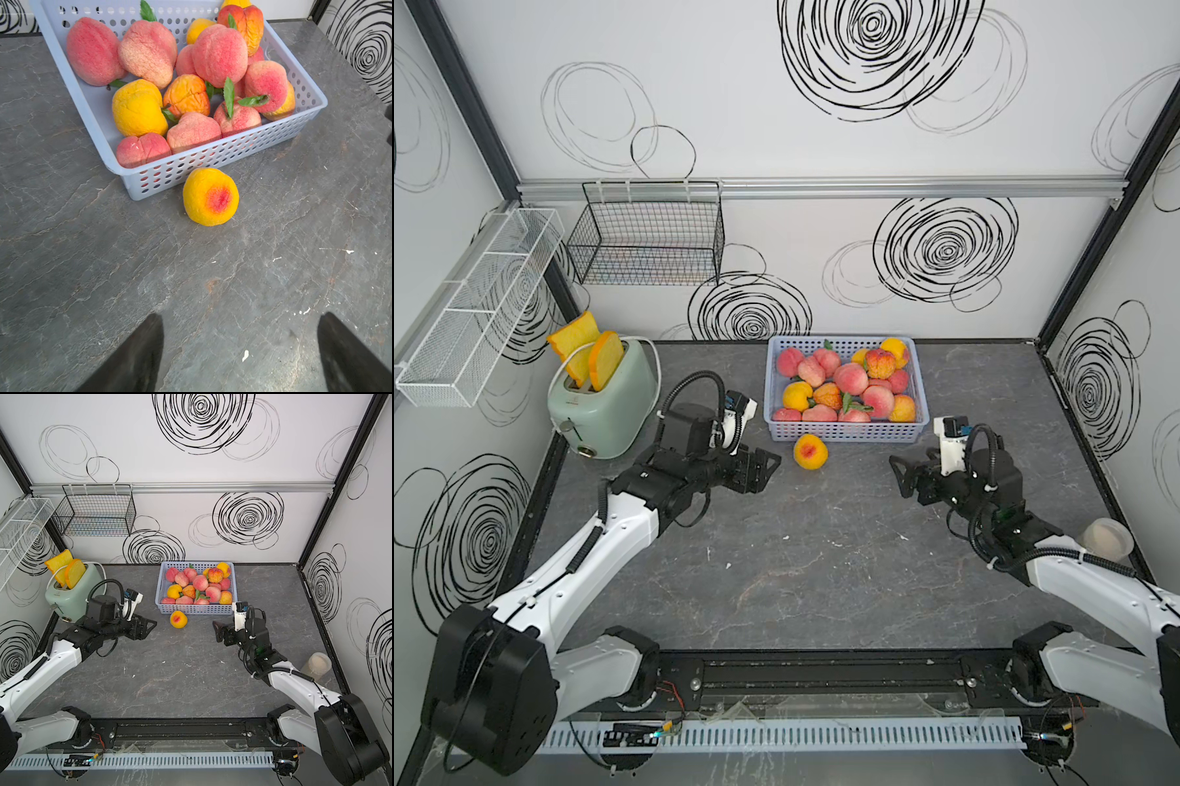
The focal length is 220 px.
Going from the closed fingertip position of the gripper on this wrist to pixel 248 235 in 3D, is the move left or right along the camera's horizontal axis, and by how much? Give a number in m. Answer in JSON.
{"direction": "right", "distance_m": 0.058}

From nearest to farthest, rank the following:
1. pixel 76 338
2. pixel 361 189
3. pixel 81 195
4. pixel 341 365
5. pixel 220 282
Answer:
1. pixel 341 365
2. pixel 76 338
3. pixel 220 282
4. pixel 81 195
5. pixel 361 189

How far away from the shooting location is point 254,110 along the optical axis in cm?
31.1

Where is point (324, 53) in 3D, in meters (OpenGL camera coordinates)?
(0.353, 0.369, -0.548)

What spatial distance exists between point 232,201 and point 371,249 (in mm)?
273

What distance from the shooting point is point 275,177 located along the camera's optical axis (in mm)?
353

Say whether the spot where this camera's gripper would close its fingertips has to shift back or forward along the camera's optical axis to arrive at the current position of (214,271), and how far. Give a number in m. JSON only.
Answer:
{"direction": "forward", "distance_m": 0.186}

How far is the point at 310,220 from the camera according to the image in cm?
32.9

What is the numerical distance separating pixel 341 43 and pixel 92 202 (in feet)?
2.60

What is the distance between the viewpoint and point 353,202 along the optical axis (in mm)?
357

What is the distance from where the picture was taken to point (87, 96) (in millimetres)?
356

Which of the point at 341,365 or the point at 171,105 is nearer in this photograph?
the point at 341,365

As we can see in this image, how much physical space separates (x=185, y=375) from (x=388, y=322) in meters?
0.30

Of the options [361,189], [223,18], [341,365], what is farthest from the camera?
[361,189]

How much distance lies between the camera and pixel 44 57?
378 millimetres

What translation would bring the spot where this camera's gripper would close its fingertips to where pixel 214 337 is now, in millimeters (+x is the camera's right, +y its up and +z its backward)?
(3, -100, -157)

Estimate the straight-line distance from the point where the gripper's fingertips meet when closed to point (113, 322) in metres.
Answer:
0.20

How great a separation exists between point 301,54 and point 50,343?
2.227 ft

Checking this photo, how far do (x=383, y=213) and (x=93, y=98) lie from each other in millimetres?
526

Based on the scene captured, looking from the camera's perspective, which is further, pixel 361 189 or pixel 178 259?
pixel 361 189

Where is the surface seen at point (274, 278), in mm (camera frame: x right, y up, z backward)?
(109, -106, -284)

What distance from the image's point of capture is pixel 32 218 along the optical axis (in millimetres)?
282

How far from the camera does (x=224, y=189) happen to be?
25.6 centimetres

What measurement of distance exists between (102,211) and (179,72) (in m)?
0.23

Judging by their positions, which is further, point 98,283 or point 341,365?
point 98,283

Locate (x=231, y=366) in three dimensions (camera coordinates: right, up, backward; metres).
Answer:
(0.041, -0.178, -0.240)

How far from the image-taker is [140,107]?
287 mm
